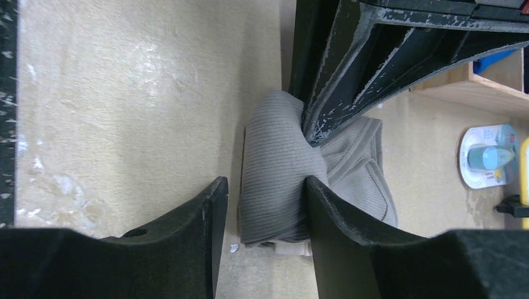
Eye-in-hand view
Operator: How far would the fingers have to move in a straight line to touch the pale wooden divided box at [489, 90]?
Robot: The pale wooden divided box at [489, 90] is located 22.6 cm from the end effector's fingertips.
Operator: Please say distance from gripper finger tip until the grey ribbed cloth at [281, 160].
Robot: The grey ribbed cloth at [281, 160] lies roughly 1.7 cm from the fingertips.
